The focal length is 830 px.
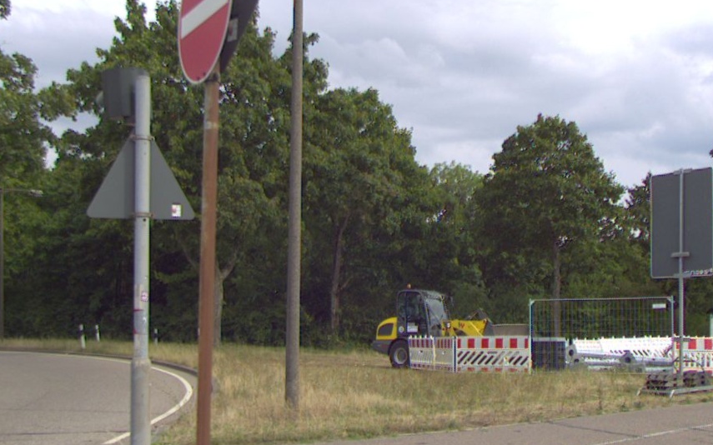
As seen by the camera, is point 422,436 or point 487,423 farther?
point 487,423

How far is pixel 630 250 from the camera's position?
5672cm

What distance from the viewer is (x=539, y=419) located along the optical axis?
36.6 feet

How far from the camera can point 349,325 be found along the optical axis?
45.4 metres

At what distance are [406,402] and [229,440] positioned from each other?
12.6 ft

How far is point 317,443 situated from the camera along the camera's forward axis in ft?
30.3

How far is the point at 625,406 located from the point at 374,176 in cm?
1972

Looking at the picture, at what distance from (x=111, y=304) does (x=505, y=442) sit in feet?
159

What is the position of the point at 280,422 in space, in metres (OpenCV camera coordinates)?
(-0.97, 2.43, 10.25)

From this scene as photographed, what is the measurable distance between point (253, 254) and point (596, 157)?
2173 centimetres

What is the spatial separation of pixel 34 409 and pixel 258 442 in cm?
656

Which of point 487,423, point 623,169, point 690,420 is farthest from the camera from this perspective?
point 623,169

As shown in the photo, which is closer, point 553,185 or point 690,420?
point 690,420

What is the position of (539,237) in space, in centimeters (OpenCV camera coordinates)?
(968, 82, 4451)

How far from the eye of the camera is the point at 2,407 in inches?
572

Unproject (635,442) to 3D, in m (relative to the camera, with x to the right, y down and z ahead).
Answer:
(3.20, 2.44, 9.48)

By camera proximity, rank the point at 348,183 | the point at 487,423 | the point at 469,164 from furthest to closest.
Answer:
the point at 469,164
the point at 348,183
the point at 487,423

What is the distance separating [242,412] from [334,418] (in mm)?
1269

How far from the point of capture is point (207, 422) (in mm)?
10173

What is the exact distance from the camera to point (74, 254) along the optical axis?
176 ft

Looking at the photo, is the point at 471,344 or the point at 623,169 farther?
the point at 623,169

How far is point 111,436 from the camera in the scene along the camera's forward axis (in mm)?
9971

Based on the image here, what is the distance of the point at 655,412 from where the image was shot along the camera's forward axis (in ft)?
39.9
